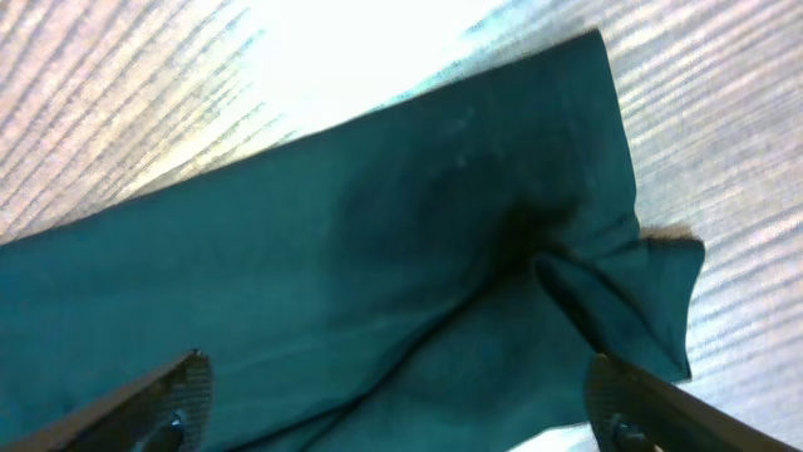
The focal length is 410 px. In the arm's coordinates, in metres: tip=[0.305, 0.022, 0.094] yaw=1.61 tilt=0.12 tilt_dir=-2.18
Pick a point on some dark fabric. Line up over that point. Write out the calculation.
Dark fabric: pixel (399, 270)
Spot straight below the gripper: (420, 222)
Gap right in the picture ≈ -0.009 m
Gap up in the picture ≈ -0.025 m
Picture right, in the arm's axes = (cos(yaw), sin(yaw)) = (cos(1.61), sin(1.61)) = (-0.039, 0.999)
Picture up, in the arm's axes = (-sin(yaw), cos(yaw)) = (-0.999, -0.039)
Move = gap right * picture right + gap up * picture up = -0.009 * (-0.039, 0.999) + (-0.025) * (-0.999, -0.039) = (0.025, -0.008) m
Goal = tip + move = (0.305, 0.022) + (0.025, -0.008) = (0.330, 0.014) m
Length of the move = sqrt(0.025^2 + (-0.008)^2) = 0.026 m
Lined up already (within 0.02 m)? 0.026 >= 0.02, so no
